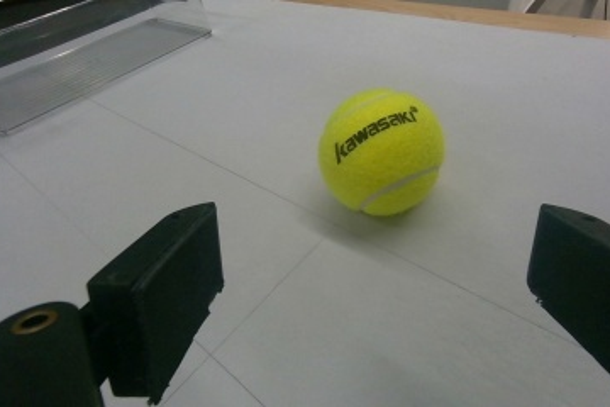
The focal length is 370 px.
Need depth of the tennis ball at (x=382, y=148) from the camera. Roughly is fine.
The camera is 17 cm from the tennis ball at (x=382, y=148).
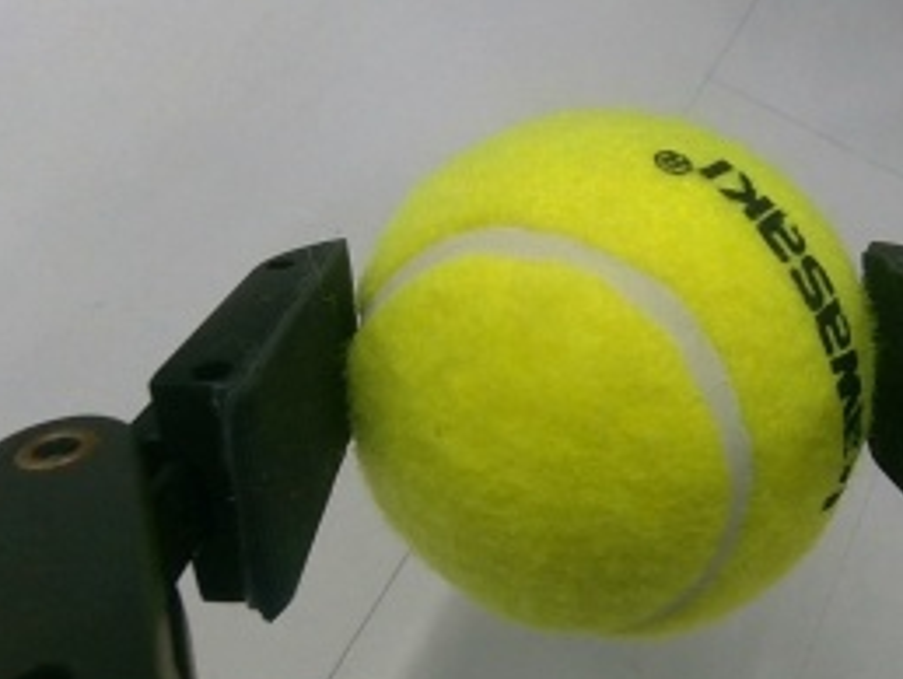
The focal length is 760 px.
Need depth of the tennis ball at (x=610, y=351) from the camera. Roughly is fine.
The camera is 8 cm from the tennis ball at (x=610, y=351).
